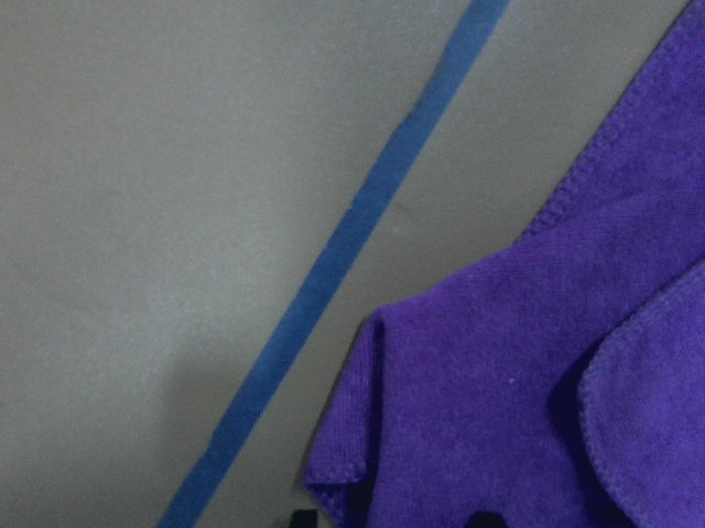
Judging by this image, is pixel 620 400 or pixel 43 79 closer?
pixel 43 79

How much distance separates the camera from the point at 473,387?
14.9 centimetres

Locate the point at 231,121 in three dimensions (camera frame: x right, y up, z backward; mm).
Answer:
(-35, 40, -144)

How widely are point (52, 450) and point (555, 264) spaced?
6.22 inches

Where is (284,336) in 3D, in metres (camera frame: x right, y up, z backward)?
(-0.021, -0.022, -0.153)

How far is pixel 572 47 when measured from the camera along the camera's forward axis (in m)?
0.155

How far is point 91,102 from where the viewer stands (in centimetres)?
13.9

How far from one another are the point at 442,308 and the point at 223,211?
6.9 centimetres

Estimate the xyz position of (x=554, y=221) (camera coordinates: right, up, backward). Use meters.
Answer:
(0.062, 0.013, -0.158)

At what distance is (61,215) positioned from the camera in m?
0.141

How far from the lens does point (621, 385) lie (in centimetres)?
15.8

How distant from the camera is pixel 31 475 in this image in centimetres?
14.8

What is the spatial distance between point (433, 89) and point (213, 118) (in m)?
0.065

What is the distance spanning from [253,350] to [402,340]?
0.045 m

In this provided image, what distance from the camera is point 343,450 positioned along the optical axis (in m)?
0.149

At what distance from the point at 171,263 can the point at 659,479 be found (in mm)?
167

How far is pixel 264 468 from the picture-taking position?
157mm

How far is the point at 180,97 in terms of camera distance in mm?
142

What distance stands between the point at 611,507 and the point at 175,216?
0.534ft
